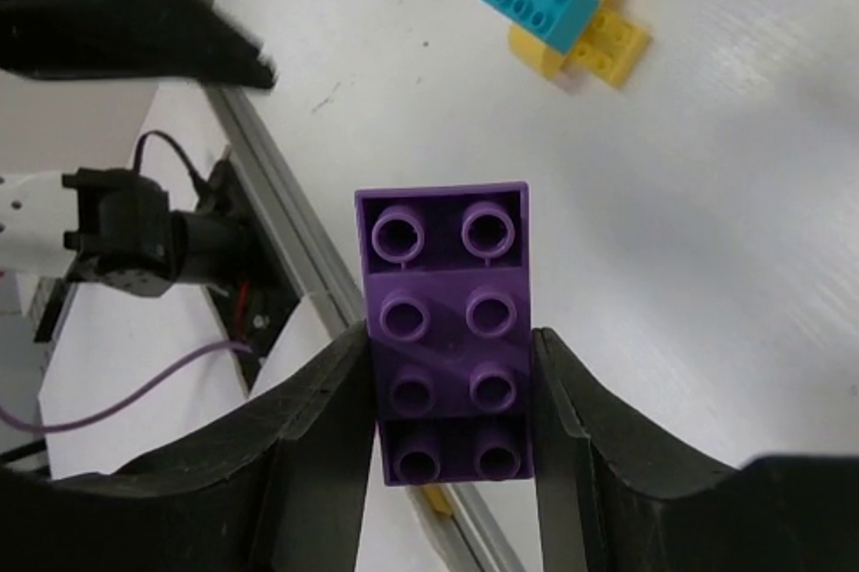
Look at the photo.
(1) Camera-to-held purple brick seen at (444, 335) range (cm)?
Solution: about 12.8 centimetres
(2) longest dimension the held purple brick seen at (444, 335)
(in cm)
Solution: about 5.8 centimetres
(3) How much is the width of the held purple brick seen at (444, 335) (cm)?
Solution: about 3.0 centimetres
